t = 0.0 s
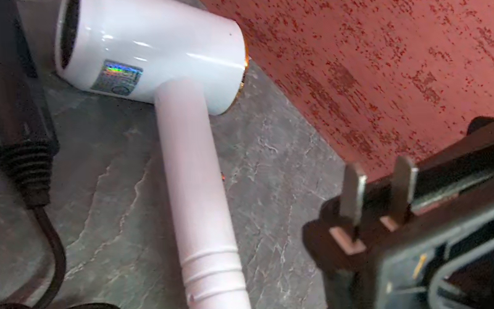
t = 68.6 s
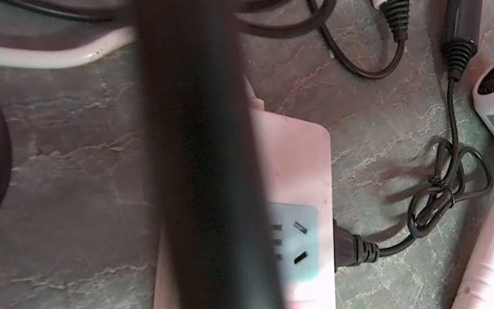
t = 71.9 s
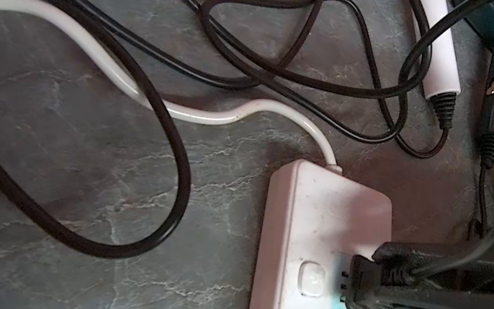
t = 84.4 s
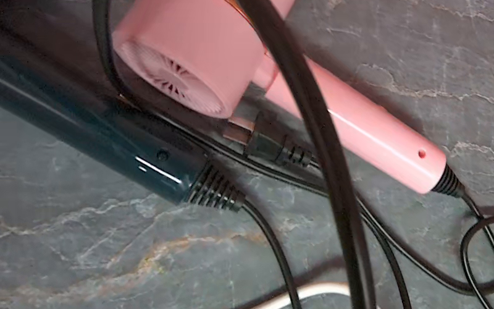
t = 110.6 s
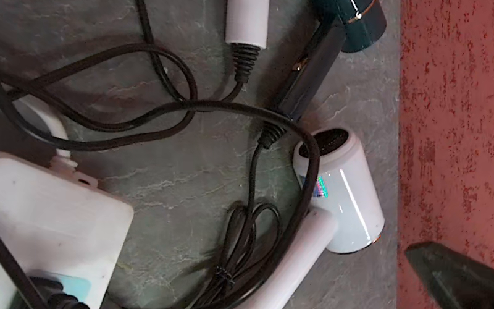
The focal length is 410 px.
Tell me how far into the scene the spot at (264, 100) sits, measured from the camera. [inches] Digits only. 16.1
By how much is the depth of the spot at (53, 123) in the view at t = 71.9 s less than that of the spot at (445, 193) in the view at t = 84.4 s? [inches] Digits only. 2.0
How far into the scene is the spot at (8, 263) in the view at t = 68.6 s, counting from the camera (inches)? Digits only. 7.3
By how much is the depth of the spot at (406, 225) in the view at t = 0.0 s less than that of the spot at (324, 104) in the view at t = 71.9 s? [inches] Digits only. 8.6
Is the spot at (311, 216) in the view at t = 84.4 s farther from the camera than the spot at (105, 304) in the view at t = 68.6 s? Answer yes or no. Yes
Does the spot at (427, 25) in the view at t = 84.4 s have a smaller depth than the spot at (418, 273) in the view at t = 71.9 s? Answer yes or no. No
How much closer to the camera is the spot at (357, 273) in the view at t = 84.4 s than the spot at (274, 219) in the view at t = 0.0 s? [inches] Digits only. 11.3
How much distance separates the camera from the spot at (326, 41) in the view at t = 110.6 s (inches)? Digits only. 16.7
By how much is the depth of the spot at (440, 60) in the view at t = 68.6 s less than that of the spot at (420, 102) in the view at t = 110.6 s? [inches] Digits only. 13.9
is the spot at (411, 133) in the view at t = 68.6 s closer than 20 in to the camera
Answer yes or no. Yes
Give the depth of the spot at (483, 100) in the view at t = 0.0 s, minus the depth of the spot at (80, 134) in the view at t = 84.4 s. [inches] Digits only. 6.8
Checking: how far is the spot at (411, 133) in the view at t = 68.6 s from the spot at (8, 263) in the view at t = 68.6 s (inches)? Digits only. 9.7
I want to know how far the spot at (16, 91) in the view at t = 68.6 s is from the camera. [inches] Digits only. 7.9
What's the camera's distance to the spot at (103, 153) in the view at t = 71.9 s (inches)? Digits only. 8.6
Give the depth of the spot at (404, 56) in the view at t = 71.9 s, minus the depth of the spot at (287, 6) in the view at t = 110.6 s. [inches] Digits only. -2.8
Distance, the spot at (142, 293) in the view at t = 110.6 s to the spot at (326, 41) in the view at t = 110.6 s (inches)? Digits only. 10.7
